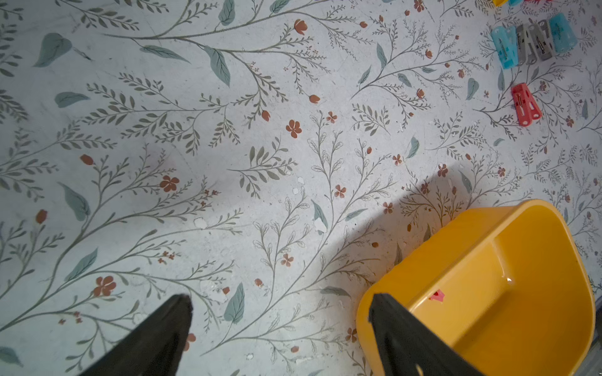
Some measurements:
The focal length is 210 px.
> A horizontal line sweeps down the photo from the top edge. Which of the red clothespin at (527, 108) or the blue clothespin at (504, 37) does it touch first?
the blue clothespin
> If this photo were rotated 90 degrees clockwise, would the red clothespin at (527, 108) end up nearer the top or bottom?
bottom
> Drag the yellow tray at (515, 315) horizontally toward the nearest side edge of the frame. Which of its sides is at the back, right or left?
left
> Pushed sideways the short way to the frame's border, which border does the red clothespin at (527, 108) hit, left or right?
right
